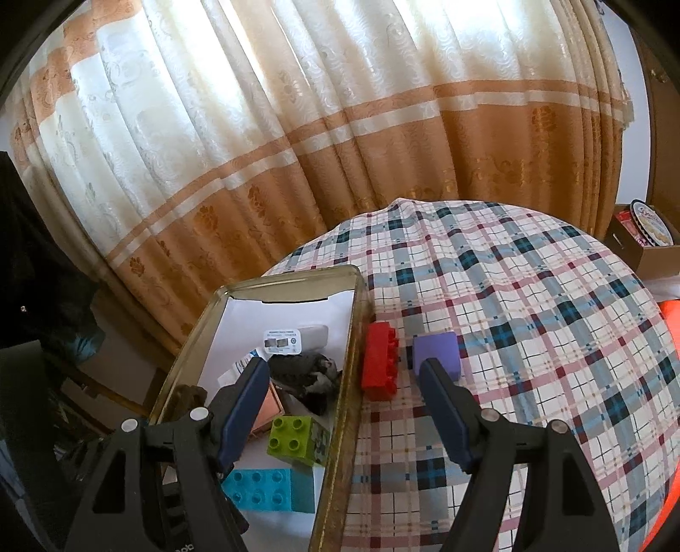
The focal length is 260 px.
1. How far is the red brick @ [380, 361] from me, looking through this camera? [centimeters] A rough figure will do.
Around 20 cm.
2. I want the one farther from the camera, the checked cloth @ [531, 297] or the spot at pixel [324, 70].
The spot at pixel [324, 70].
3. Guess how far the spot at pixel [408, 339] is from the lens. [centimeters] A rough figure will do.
Around 24 cm.
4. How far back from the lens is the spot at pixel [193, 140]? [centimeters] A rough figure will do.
Around 53 cm.
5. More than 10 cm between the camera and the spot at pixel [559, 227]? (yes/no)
Yes.
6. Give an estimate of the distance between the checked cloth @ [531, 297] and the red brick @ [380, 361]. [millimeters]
Around 168 mm.
